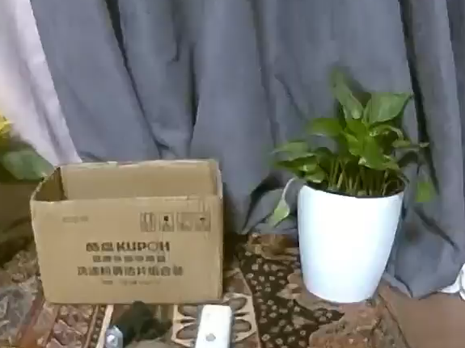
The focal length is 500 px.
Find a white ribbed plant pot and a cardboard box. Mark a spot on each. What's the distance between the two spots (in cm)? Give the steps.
White ribbed plant pot: pixel (348, 236), depth ≈ 57.0 cm
Cardboard box: pixel (123, 232), depth ≈ 58.6 cm
Offset in the image plane ≈ 26.7 cm
Depth offset = 58.6 - 57.0 = 1.6 cm
Straight-line distance = √(offset in the image plane² + depth offset²) = √(26.7² + 1.6²) = 26.7 cm
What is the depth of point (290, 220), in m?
0.77
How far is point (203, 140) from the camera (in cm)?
68.6
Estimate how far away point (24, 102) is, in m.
0.70
